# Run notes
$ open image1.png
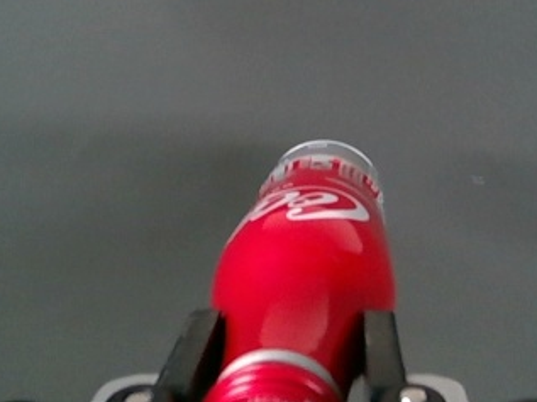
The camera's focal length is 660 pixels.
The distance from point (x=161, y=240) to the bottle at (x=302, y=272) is 31.3 centimeters.
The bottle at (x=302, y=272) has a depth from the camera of 16.1 centimeters.
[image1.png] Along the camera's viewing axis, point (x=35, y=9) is 42.0 centimeters out.
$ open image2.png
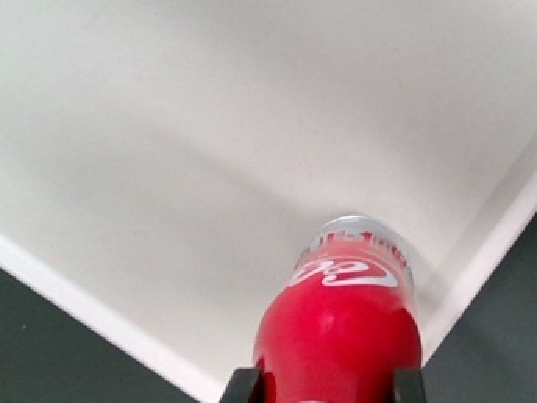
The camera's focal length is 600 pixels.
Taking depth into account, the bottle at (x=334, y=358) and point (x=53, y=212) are 21.1 centimeters apart.
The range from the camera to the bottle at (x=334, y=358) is 15.0 centimeters.
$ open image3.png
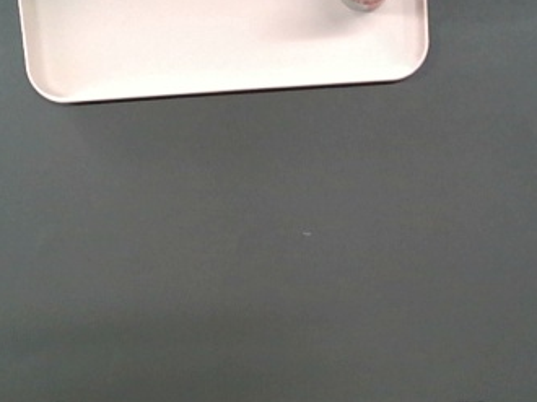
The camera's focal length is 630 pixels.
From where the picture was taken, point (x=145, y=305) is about 63.8 centimeters away.
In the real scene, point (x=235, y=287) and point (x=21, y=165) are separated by 24.1 centimeters, point to point.
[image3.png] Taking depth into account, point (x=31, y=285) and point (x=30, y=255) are 3.2 centimeters apart.
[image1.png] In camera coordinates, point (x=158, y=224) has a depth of 45.9 centimeters.
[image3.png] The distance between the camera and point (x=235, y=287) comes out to 62.8 centimeters.
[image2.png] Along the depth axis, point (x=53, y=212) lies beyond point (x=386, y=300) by 13.8 centimeters.
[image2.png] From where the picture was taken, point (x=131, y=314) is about 31.8 centimeters away.
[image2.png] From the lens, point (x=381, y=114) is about 29.1 centimeters away.
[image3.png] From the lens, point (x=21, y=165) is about 62.9 centimeters away.
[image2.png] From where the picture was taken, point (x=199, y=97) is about 30.3 centimeters away.
